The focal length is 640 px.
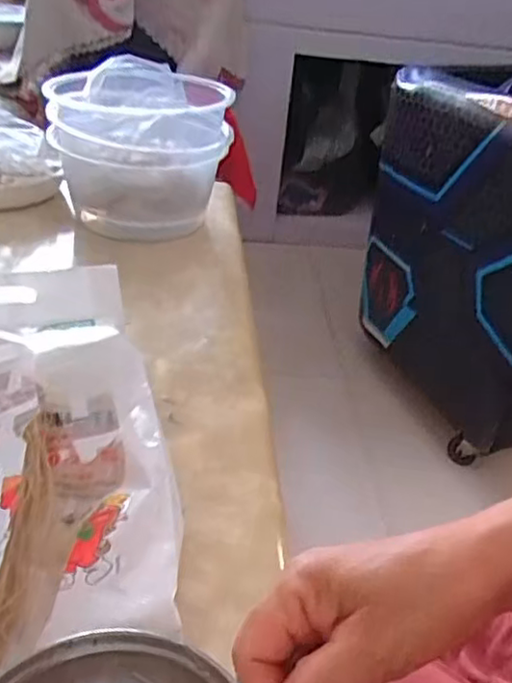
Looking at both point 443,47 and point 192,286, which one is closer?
point 192,286

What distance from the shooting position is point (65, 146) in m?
0.788

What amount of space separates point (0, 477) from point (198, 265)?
1.591 feet

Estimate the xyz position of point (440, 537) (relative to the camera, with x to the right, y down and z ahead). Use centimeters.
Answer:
(7.5, 8.0, 25.1)

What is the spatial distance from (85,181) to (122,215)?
58 mm

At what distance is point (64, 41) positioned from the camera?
1530 millimetres

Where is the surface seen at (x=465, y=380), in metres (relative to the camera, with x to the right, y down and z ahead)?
(0.473, 0.092, 1.441)

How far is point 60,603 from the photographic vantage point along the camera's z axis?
0.363 meters

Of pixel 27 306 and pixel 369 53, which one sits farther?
pixel 369 53

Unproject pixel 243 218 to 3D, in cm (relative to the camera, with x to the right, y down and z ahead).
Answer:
(-4.2, -38.2, 210.9)

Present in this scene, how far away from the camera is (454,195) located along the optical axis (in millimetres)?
1213

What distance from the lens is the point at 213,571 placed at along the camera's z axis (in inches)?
17.08

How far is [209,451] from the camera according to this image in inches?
21.07

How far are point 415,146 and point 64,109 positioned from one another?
716mm

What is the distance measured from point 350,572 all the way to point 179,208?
27.05 inches

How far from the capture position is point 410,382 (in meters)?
1.475

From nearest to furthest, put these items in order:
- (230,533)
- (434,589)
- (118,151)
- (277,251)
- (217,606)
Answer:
1. (434,589)
2. (217,606)
3. (230,533)
4. (118,151)
5. (277,251)

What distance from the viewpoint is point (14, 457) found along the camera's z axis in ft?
1.295

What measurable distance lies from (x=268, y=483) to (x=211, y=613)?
4.99 inches

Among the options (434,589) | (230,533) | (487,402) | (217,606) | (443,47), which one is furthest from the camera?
(443,47)

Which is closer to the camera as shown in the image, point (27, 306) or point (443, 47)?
point (27, 306)

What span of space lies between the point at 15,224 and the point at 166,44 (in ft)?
3.570

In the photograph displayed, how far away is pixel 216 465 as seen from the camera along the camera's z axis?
521mm
